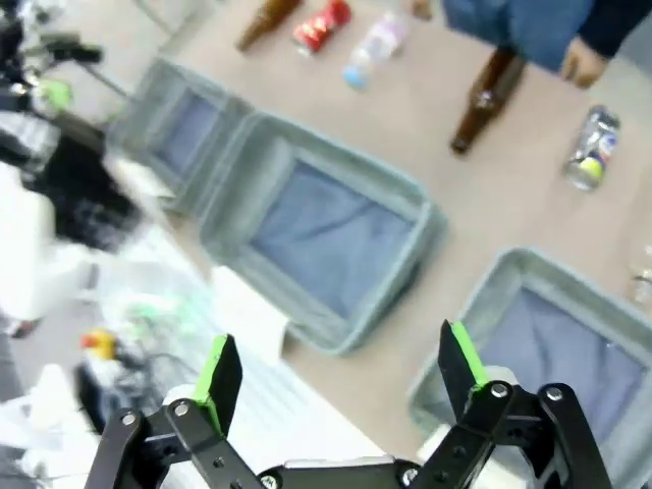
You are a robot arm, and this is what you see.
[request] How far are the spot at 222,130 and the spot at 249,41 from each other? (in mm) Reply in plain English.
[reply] Around 268 millimetres, point to point.
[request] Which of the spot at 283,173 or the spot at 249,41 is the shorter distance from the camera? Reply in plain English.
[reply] I'd say the spot at 283,173.
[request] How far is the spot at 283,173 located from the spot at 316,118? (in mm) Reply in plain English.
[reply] Around 113 millimetres.
